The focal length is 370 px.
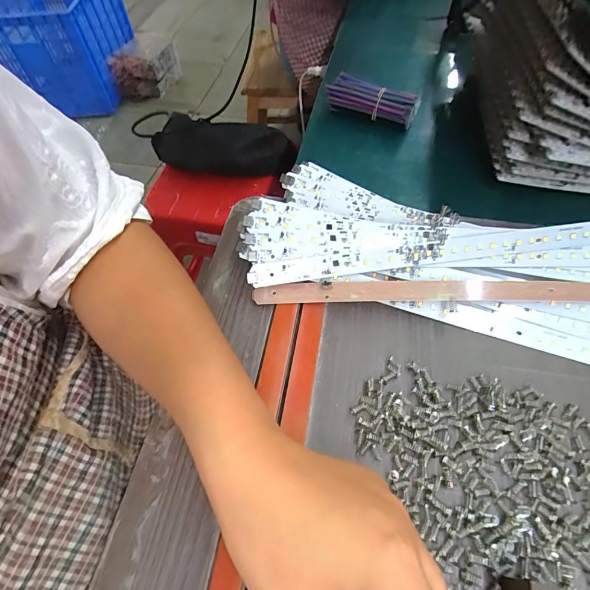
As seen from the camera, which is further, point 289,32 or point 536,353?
point 289,32

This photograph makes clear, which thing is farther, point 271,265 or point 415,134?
point 415,134

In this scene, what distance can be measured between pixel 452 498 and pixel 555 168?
1.054 feet

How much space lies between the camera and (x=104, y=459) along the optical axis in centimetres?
28.0

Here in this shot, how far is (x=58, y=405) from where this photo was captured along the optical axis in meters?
0.28

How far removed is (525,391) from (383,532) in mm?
163

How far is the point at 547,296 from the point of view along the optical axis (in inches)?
11.17

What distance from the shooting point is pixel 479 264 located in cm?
29.9

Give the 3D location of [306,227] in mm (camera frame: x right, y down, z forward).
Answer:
(10, -55, 305)

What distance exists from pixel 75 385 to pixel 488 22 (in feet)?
1.98

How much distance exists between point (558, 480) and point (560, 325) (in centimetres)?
11.3

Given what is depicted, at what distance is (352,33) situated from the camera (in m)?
0.59

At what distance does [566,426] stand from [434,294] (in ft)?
0.40

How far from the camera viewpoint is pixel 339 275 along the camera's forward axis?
0.981ft

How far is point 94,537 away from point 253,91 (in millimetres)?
1072

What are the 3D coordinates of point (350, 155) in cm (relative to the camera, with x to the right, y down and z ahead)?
(6.5, -16.1, 43.1)

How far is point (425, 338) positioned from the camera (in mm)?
288

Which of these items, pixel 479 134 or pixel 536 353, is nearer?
pixel 536 353

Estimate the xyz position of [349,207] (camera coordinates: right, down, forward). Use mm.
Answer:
(51, -82, 346)

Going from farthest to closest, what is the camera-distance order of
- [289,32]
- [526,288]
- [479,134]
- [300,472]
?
[289,32] > [479,134] > [526,288] > [300,472]

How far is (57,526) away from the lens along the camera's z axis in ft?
0.82

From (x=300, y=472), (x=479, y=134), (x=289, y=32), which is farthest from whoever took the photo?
(x=289, y=32)

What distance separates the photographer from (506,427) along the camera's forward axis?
247 millimetres
